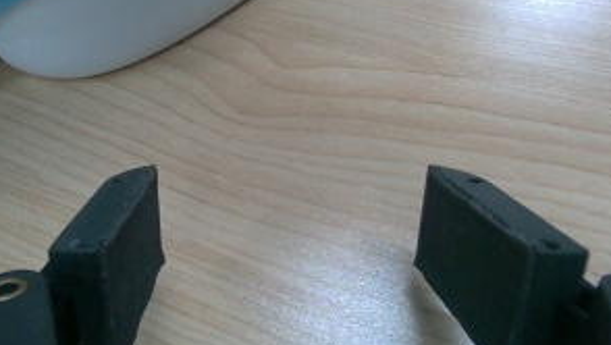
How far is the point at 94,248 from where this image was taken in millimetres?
62

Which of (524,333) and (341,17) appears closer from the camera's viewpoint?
(524,333)

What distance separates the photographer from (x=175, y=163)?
0.14 metres

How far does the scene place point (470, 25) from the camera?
17.0cm

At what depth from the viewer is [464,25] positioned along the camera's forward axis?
170 millimetres

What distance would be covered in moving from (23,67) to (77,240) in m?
0.12

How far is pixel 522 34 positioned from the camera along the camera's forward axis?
0.17 metres

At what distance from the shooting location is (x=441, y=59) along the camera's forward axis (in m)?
0.16

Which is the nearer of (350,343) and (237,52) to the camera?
(350,343)

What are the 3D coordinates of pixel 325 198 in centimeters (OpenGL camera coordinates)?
(0.5, -0.7, -13.2)

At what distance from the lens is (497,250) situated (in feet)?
0.24

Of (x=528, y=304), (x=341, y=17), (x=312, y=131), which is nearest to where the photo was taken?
(x=528, y=304)

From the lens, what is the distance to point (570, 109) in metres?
0.15

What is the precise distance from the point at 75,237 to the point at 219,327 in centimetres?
5.6

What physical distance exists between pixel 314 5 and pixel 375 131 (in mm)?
68

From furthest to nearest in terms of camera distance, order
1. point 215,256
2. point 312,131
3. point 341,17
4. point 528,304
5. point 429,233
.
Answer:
1. point 341,17
2. point 312,131
3. point 215,256
4. point 429,233
5. point 528,304

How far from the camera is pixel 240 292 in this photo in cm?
11.6

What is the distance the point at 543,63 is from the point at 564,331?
0.11 m

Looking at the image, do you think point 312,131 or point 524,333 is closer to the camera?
point 524,333

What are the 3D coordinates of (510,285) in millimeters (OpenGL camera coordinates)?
(30, -17, -70)

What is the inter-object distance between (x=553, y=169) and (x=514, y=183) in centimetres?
1.2

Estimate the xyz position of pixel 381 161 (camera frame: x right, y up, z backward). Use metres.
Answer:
(0.022, 0.003, -0.138)
